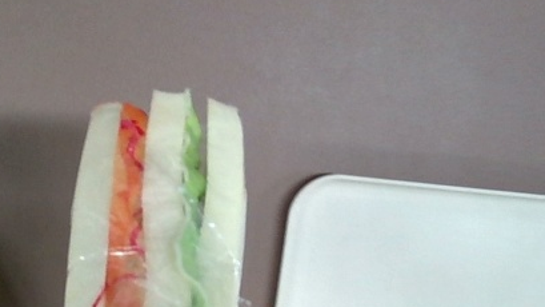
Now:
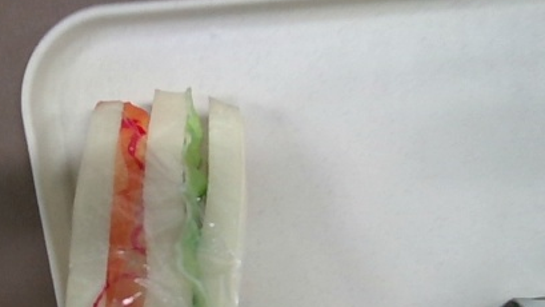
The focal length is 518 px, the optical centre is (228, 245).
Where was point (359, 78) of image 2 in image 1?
[444, 223]
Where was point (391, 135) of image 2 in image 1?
[452, 253]
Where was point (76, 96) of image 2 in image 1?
[309, 207]
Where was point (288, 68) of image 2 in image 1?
[412, 213]
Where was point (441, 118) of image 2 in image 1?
[477, 249]
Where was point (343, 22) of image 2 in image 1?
[443, 196]
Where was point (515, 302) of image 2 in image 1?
out of view
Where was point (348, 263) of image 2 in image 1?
out of view
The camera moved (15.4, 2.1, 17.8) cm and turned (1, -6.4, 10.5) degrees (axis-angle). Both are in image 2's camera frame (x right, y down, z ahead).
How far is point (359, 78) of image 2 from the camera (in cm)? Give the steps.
Same point in image 1: (444, 223)
Lens distortion: small
Without the rotation = (444, 223) rotated by (-1, 6.4, -10.5) degrees = (507, 185)
Parallax in x = 507 - 359 = 148 px
Pixels from centre = 507 - 228 = 279 px
Depth = (focal length · move right - pixels from centre · move ahead) / parallax = (518 · 15.4 - 279 · 17.8) / 148 = (7977.2 - 4966.2) / 148 = 3011 / 148 = 20.3 cm
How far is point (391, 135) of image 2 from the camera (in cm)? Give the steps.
Same point in image 1: (452, 253)
Lens distortion: small
Without the rotation = (452, 253) rotated by (-1, 6.4, -10.5) degrees = (522, 214)
Parallax in x = 522 - 391 = 131 px
Pixels from centre = 522 - 228 = 294 px
Depth = (focal length · move right - pixels from centre · move ahead) / parallax = (518 · 15.4 - 294 · 17.8) / 131 = (7977.2 - 5233.2) / 131 = 2744 / 131 = 20.9 cm
